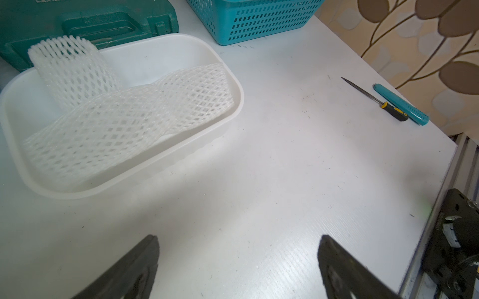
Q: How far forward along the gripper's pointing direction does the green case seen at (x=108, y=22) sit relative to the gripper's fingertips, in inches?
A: roughly 10.4 in
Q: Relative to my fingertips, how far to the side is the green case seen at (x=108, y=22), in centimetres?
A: 20.9 cm to the left
